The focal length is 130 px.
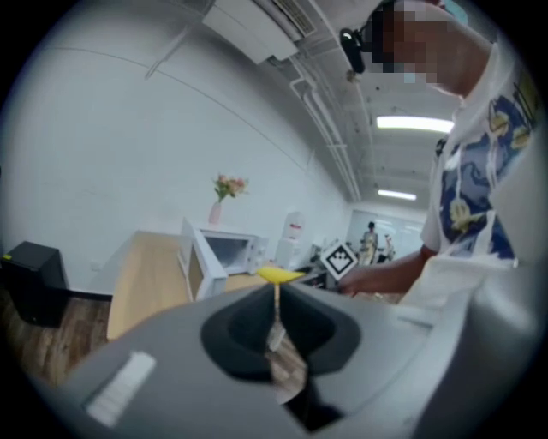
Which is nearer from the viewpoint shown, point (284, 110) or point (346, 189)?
point (284, 110)

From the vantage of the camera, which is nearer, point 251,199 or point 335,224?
point 251,199

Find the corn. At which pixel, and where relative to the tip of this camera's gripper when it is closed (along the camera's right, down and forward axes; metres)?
[277,274], offset (0.000, 0.087, 0.205)

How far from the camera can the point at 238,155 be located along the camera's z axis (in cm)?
135.6

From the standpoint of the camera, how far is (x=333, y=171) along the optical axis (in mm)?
3498

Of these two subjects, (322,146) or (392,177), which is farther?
(392,177)

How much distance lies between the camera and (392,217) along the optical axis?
422.5 centimetres

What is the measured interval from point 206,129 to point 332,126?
6.024 ft

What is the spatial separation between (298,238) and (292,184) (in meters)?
0.936

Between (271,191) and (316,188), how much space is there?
1.448 meters

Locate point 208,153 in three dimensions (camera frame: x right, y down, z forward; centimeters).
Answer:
(-65.3, -64.9, 111.1)

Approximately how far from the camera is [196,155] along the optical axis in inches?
40.70

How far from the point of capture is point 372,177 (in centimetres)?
423.3

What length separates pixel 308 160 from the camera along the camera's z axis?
7.963ft

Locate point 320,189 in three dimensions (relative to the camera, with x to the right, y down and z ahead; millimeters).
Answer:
(1126, -736, 3037)

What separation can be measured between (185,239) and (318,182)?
2.934 m

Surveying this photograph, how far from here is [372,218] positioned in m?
4.749

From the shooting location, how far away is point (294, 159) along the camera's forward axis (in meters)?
2.107
